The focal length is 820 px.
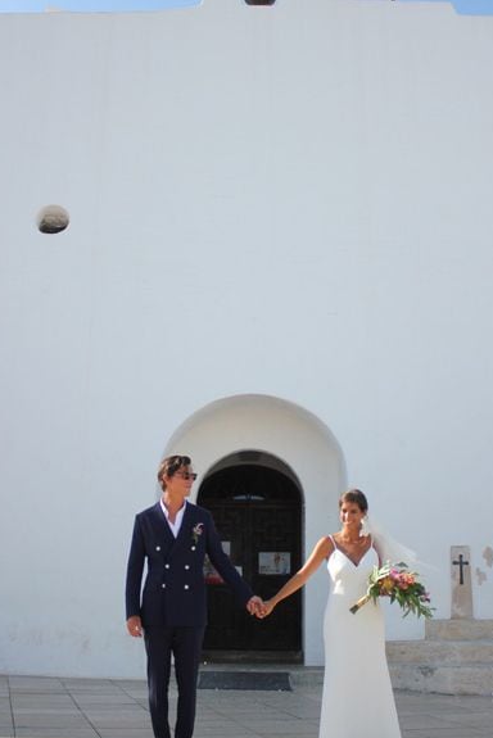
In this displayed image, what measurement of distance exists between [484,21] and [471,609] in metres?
8.27

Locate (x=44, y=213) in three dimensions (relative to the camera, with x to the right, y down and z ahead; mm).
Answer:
(-2705, -2067, 11044)

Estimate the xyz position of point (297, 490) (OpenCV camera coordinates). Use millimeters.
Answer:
(737, 1781, 11812)

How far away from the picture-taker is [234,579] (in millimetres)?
4927

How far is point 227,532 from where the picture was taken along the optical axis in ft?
38.4

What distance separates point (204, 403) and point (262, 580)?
9.85ft

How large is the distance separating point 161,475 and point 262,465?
7.00m

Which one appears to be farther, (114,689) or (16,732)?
(114,689)

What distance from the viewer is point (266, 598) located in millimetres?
11614

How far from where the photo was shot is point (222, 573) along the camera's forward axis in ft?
16.2

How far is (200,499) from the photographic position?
11.7 metres

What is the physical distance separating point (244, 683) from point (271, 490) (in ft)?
12.0

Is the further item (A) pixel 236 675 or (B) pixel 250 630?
(B) pixel 250 630

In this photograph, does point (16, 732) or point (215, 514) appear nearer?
point (16, 732)

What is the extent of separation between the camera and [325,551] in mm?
4990

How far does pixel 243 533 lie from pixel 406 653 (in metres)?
3.29

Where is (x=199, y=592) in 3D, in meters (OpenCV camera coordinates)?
(-0.28, 1.34, 4.86)

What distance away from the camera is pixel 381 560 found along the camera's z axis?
500 centimetres

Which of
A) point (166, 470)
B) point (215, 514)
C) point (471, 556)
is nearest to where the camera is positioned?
point (166, 470)

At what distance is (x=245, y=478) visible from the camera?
1206 cm

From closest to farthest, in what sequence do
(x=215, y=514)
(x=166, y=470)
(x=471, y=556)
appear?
(x=166, y=470), (x=471, y=556), (x=215, y=514)

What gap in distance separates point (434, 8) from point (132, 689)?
10067 mm

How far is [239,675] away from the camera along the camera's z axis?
896cm
